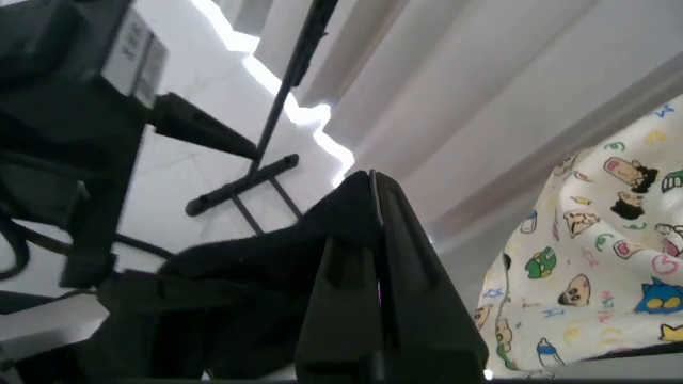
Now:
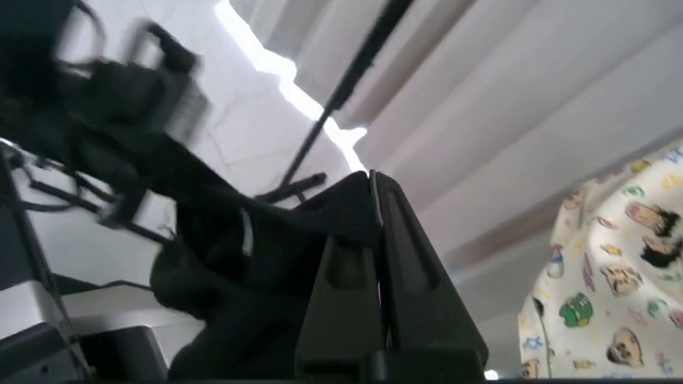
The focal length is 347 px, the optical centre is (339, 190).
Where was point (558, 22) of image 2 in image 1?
out of view
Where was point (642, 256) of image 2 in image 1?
[613, 208]
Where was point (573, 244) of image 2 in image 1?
[548, 201]
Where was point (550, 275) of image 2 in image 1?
[522, 231]
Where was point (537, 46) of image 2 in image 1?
out of view
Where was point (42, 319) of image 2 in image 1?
out of view
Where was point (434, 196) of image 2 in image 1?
[411, 161]
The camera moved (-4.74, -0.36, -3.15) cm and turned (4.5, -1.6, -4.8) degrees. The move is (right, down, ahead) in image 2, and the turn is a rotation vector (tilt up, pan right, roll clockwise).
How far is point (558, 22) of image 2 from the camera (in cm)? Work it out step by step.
Same point in image 1: out of view, so can't triangulate
Depth by eye ≈ 73.5 cm
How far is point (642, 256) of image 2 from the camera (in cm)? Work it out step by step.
Same point in image 1: (613, 208)
Lens distortion: too large to triangulate
Depth by eye ≈ 44.2 cm
